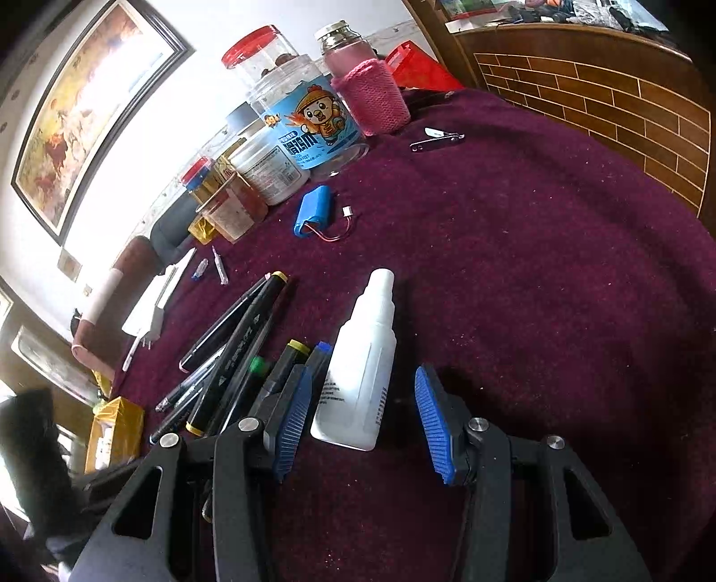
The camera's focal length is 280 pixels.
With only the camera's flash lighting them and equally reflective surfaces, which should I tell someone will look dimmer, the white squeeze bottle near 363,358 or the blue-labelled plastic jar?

The blue-labelled plastic jar.

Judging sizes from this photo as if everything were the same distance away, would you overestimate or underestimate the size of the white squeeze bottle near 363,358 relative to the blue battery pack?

Overestimate.

